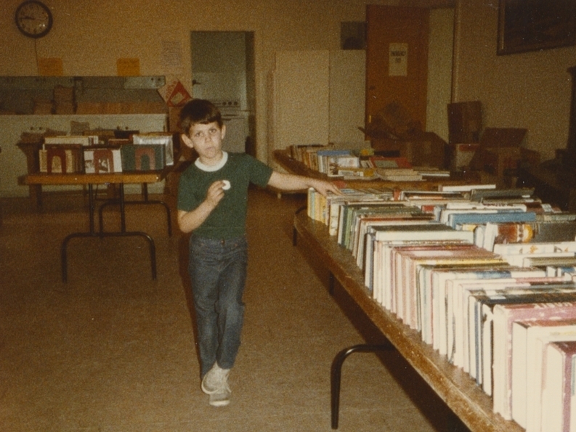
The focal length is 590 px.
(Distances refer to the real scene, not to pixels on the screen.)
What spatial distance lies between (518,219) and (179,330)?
183 cm

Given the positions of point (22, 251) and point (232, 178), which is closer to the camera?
point (232, 178)

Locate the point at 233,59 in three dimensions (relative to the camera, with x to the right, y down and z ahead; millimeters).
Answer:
(-874, -2505, 9484)

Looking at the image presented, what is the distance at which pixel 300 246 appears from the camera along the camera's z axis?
4.79 m

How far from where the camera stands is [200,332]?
7.50ft

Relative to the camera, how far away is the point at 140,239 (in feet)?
16.8

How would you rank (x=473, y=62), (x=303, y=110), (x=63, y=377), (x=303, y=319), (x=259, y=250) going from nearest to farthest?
(x=63, y=377) → (x=303, y=319) → (x=259, y=250) → (x=473, y=62) → (x=303, y=110)

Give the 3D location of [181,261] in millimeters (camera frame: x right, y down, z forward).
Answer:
(-787, 332, 4355)

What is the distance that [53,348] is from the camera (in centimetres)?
282

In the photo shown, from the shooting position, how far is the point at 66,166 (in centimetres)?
385

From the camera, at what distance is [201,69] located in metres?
9.46

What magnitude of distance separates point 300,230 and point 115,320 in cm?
121

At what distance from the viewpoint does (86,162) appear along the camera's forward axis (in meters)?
3.81

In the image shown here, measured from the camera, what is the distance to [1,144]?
733 centimetres

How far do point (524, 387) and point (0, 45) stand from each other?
26.9ft

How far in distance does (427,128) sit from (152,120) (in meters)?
3.71

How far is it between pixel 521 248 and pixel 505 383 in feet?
1.97

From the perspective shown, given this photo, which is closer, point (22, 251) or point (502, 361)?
point (502, 361)

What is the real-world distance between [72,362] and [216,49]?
24.8 feet

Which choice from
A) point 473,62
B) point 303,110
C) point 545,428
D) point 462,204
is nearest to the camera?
point 545,428

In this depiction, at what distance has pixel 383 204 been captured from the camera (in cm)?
223

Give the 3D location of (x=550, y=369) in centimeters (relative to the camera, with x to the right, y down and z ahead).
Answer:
(44, 26, 99)
